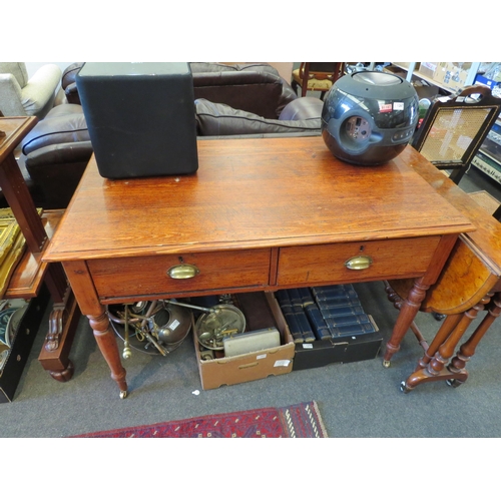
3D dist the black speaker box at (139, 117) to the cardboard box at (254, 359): 0.83 meters
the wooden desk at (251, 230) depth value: 1.26 meters
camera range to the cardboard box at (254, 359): 1.62 meters
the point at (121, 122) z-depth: 1.29 meters
